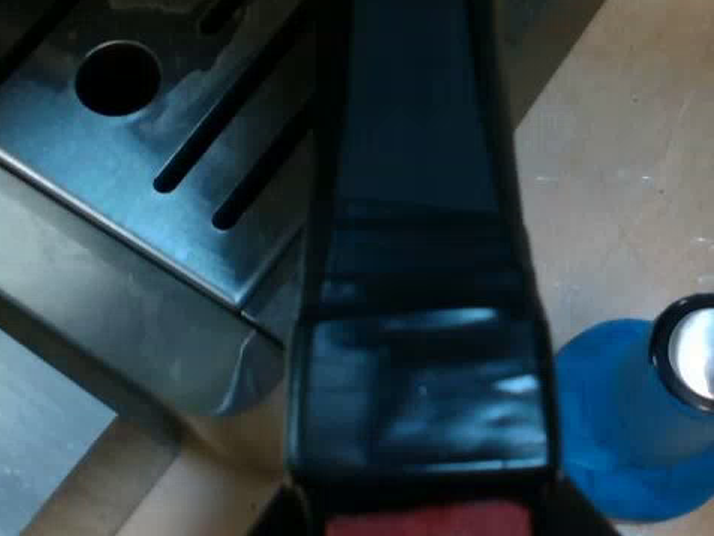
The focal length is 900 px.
Q: How much distance separates the camera from the espresso machine at <65, 259>? Tell me briefly.
A: The espresso machine at <65, 259> sits about 19.7cm away.
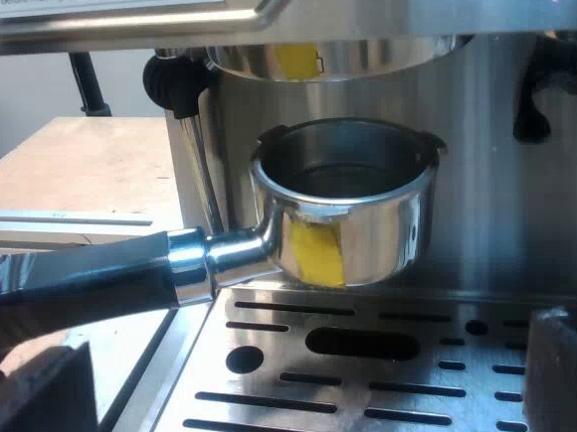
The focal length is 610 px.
Q: How much distance separates the camera from the drip tray at <369, 403>? Tell me briefly.
A: The drip tray at <369, 403> sits about 26.4cm away.
